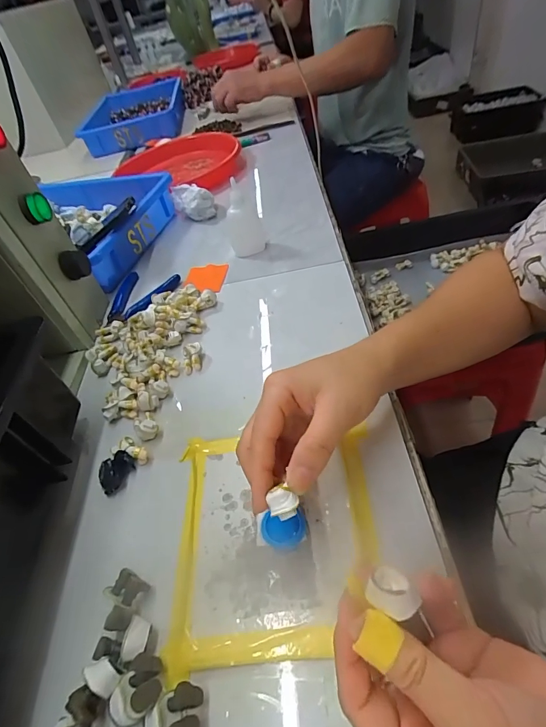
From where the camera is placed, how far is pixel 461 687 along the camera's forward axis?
14.9 cm

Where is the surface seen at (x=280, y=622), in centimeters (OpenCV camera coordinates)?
(0.4, 15.2, 22.2)

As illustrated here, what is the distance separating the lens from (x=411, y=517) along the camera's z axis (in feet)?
0.844

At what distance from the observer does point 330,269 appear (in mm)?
461

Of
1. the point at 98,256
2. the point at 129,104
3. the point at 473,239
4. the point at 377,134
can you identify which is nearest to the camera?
the point at 98,256

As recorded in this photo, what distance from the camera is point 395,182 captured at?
1131 millimetres

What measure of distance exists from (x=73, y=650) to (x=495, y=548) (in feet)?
0.982

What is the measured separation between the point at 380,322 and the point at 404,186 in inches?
26.50

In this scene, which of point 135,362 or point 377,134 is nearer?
point 135,362

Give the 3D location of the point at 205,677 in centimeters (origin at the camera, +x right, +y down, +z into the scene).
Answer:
(-3.8, 17.7, 21.4)

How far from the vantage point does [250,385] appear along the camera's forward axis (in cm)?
36.1

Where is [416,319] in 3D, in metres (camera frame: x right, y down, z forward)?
(0.109, -0.033, 0.287)

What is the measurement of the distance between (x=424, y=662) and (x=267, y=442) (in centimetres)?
12.4

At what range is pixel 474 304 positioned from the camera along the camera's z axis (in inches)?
12.13

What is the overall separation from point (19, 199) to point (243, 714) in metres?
0.443

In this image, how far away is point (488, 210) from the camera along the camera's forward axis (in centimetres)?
76.0

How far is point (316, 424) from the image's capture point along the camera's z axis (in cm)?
22.6

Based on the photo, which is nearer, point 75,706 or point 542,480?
point 75,706

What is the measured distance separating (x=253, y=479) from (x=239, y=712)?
12.0 cm

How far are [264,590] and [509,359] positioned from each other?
0.294 meters

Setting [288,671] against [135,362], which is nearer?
[288,671]

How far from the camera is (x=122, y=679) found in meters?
0.210

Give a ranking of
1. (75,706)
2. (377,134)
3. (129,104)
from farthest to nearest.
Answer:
1. (129,104)
2. (377,134)
3. (75,706)
